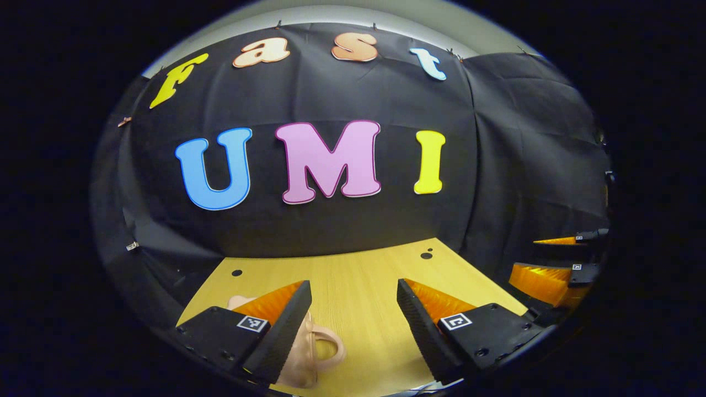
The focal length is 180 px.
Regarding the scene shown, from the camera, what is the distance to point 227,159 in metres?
0.490

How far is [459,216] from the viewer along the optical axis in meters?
0.801

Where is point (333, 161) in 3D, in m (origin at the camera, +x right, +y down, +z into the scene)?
(-0.065, -0.163, 0.576)

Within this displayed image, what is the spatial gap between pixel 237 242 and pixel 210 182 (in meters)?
0.321

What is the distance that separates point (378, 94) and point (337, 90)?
14.9cm

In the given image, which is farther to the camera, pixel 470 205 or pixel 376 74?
pixel 470 205

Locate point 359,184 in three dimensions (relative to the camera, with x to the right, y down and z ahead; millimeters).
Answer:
(26, -76, 624)

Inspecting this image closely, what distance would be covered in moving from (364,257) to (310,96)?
2.495 feet

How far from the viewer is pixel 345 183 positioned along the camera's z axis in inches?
24.07

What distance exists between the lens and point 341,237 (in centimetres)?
71.3

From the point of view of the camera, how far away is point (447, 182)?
70.9 cm

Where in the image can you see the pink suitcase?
(303, 353)

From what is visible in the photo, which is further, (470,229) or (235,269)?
(470,229)

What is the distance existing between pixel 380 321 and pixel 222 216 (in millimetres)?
713

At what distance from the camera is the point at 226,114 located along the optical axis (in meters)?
0.431

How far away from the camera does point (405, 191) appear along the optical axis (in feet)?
2.224

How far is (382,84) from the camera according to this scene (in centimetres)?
51.2
